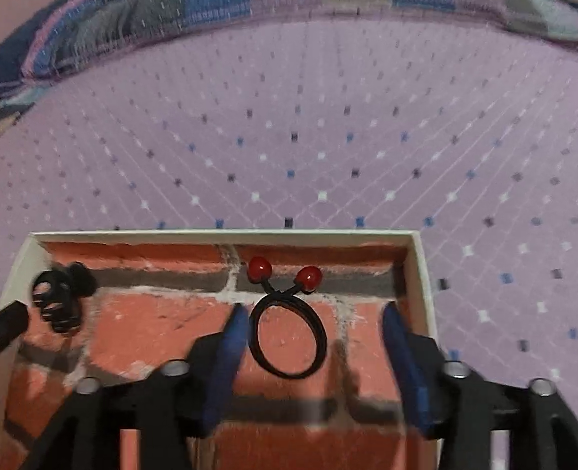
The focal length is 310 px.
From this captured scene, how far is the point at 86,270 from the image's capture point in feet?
0.661

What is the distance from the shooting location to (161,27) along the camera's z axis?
0.595 meters

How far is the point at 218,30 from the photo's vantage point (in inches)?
23.05

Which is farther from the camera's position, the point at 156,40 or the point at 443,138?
the point at 156,40

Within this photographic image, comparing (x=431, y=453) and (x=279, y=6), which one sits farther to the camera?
(x=279, y=6)

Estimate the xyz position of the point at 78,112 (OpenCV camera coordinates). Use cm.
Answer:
(-39.8, -22.5, 44.8)

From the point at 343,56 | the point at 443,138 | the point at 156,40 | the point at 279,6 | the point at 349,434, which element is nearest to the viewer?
the point at 349,434

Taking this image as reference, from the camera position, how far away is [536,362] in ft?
0.462

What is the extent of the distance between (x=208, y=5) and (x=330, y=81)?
47.4 cm

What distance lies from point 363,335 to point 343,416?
0.165 feet

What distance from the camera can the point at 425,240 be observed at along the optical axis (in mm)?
207

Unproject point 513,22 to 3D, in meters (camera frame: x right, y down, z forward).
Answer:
(0.571, -0.560, 0.499)

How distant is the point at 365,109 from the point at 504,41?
1.707ft

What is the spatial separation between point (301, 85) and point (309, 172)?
166 mm

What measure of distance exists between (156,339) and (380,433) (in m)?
0.151

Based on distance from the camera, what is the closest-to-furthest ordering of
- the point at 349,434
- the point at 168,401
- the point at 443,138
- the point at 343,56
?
the point at 168,401 < the point at 349,434 < the point at 443,138 < the point at 343,56

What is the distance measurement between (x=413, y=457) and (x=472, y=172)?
0.234m

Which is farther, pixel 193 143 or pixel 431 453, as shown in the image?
pixel 193 143

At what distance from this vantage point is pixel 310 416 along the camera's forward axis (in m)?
0.150

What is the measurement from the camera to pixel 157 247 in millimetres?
210

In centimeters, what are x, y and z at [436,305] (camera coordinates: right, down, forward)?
(9.4, 4.5, 17.9)

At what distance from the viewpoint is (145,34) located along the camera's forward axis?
0.603m

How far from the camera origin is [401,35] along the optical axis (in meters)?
0.465
